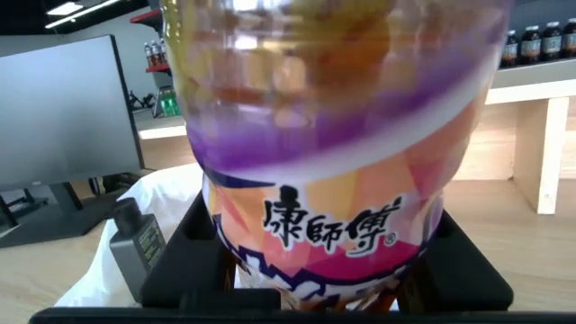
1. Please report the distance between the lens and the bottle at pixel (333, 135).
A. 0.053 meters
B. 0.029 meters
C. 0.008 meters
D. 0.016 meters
A
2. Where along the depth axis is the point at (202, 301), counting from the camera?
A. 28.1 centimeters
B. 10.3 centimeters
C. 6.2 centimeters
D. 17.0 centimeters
C
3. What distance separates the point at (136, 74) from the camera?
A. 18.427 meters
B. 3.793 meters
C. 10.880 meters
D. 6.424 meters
B
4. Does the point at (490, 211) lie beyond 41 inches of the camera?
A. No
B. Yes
A
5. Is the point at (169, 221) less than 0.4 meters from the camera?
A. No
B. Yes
A
